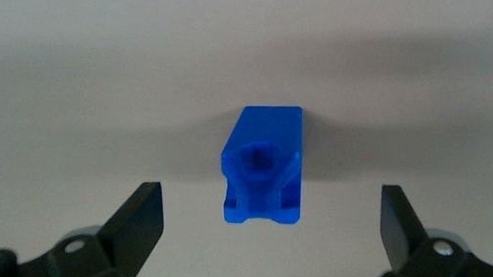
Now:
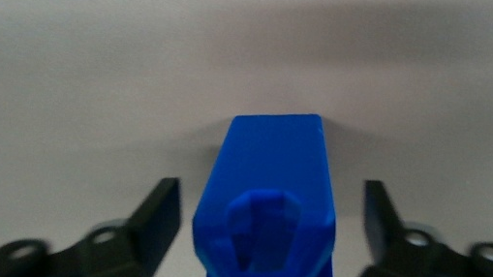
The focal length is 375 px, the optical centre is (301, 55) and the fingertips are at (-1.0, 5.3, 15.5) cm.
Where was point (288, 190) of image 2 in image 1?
[277, 143]
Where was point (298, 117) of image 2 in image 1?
[286, 108]
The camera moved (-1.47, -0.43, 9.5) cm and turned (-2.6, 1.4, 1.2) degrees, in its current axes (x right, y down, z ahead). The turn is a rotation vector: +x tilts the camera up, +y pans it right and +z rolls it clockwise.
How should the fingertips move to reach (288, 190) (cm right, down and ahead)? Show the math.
Match in image 1: (277, 143)
Lens distortion: small
Corrected for the turn = (277, 143) rotated by (2.6, -1.4, -1.2) degrees = (270, 126)
Shift in y = 126 - 190 = -64 px
Pixels from centre = 126 - 55 = 71 px
Depth = (focal length × move down - pixels from centre × move ahead) / shift = (375 × (-0.43) - 71 × 9.5) / (-64) = (-161.25 - 674.5) / (-64) = -835.75 / (-64) = 13.1 cm
Right of the camera = (x - centre x) × depth / focal length = (288 - 301) × 13.1 / 375 = -0.5 cm
Down from the camera = (y - centre y) × depth / focal length = (190 - 55) × 13.1 / 375 = 4.7 cm
Offset = (right, down, depth) - fingertips = (-0.5, 4.7, 13.1) - (-1.0, 5.3, 15.5) = (0.5, -0.6, -2.4) cm
Between the fingers? yes
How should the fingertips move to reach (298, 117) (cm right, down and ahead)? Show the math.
Match in image 1: (286, 108)
Lens distortion: small
Corrected for the turn = (286, 108) rotated by (2.6, -1.4, -1.2) degrees = (278, 91)
Shift in y = 91 - 117 = -26 px
Pixels from centre = 91 - 55 = 36 px
Depth = (focal length × move down - pixels from centre × move ahead) / shift = (375 × (-0.43) - 36 × 9.5) / (-26) = (-161.25 - 342) / (-26) = -503.25 / (-26) = 19.4 cm
Right of the camera = (x - centre x) × depth / focal length = (298 - 301) × 19.4 / 375 = -0.2 cm
Down from the camera = (y - centre y) × depth / focal length = (117 - 55) × 19.4 / 375 = 3.2 cm
Offset = (right, down, depth) - fingertips = (-0.2, 3.2, 19.4) - (-1.0, 5.3, 15.5) = (0.8, -2.1, 3.9) cm
Between the fingers? no
